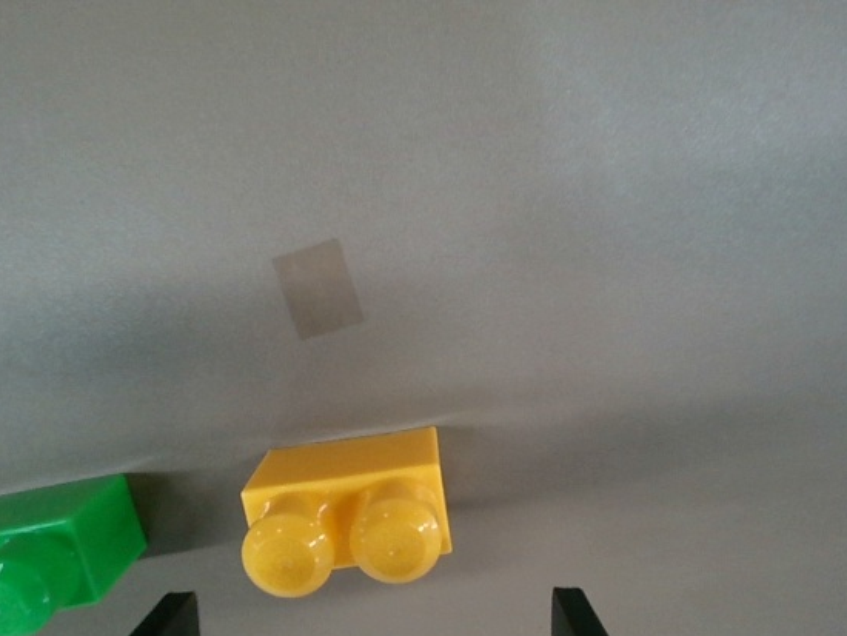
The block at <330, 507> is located 33 mm from the end effector's fingertips.
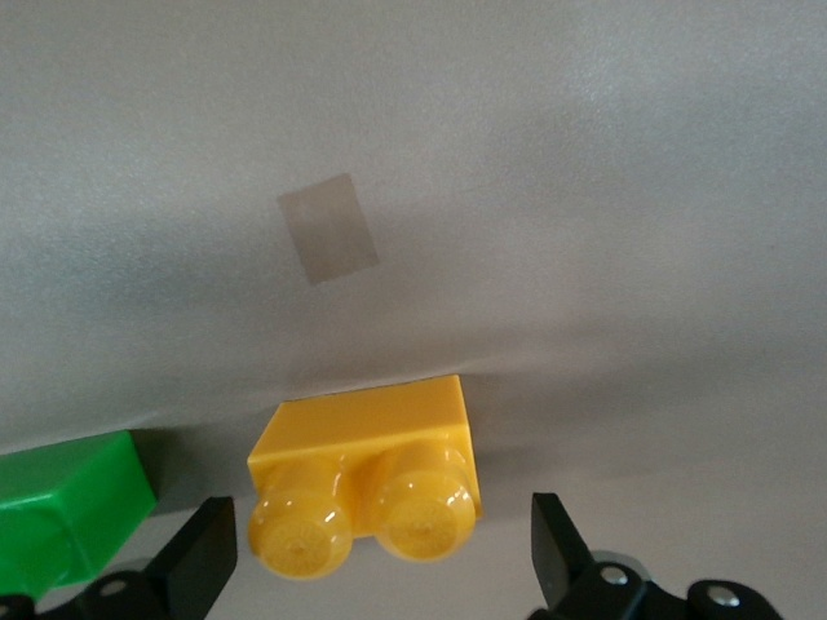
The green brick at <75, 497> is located 92 mm from the end effector's fingertips.
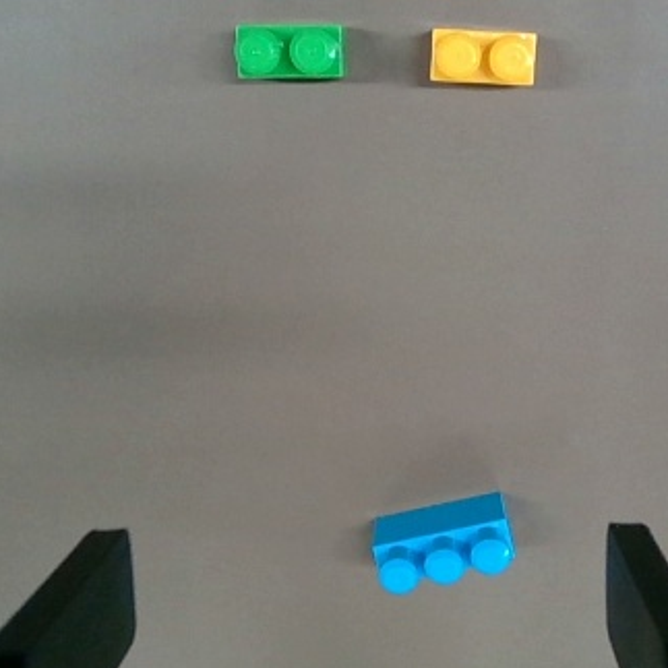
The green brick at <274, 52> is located 354 mm from the end effector's fingertips.
